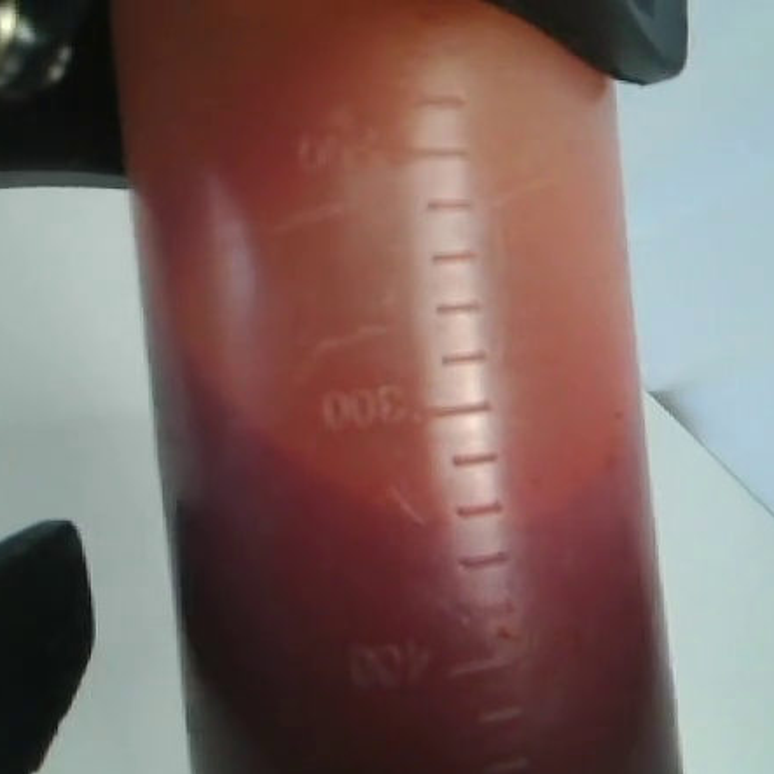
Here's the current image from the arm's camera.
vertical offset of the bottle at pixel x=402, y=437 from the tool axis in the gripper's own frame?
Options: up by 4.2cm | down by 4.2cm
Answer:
up by 4.2cm
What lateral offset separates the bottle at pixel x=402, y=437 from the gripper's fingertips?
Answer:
Left by 0.4cm.
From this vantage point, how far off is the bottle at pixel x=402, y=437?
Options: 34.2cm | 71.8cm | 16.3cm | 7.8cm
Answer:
7.8cm
